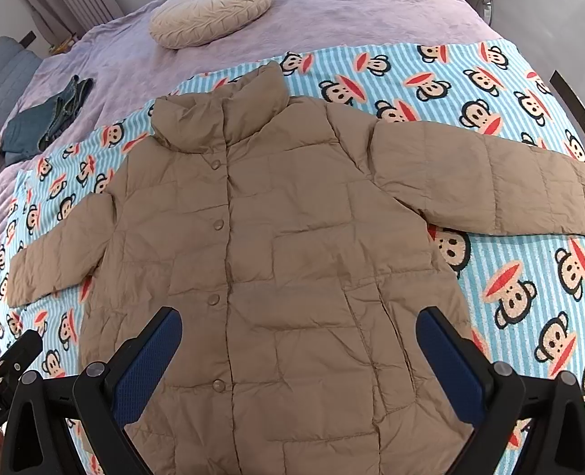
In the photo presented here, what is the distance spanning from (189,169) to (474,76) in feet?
1.795

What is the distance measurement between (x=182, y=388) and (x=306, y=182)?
0.308 meters

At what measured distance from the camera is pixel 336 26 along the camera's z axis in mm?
503

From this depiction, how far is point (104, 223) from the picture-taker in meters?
0.408

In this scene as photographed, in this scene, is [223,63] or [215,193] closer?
[215,193]

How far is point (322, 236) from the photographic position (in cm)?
32.8

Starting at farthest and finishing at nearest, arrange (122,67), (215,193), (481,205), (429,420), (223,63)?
(122,67) > (223,63) > (215,193) > (481,205) > (429,420)

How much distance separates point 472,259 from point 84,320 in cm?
61.1

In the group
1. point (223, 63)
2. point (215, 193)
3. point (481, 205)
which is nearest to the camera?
point (481, 205)

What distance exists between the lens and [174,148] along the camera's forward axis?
0.409 m

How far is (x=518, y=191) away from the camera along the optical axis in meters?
0.285

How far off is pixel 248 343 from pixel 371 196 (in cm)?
22.8

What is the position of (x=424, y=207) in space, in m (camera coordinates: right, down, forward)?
(0.162, -0.036, 0.310)

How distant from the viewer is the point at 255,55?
50.9 centimetres

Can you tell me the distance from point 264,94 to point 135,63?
2.000 ft

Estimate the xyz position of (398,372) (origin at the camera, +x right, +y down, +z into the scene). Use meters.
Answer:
(0.112, 0.145, 0.256)

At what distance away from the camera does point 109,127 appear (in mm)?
506

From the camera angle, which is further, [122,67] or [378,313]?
[122,67]

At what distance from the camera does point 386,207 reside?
32.2 cm

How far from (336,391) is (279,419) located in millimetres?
69

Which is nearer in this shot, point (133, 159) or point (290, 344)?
point (290, 344)

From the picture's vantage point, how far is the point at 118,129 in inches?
19.86

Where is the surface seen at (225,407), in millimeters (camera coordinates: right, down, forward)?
(-76, 192, 264)
